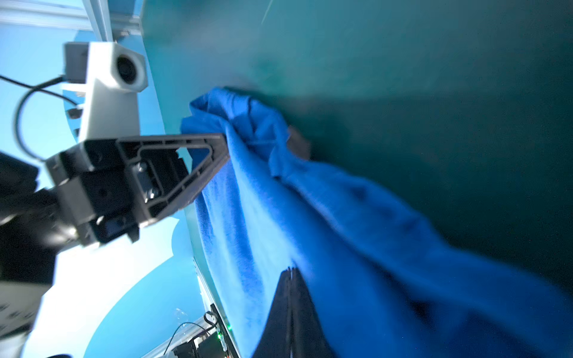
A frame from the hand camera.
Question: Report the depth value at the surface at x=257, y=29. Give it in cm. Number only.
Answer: 12.9

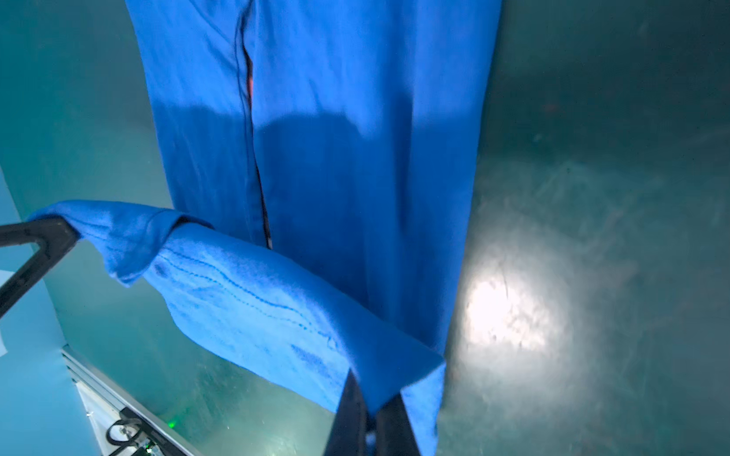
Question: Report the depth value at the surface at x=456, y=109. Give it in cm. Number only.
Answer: 12.1

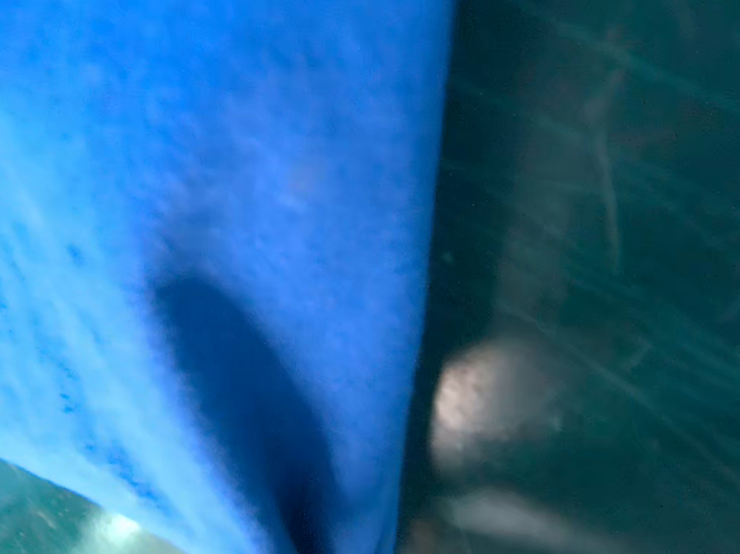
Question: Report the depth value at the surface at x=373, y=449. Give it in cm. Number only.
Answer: 7.8

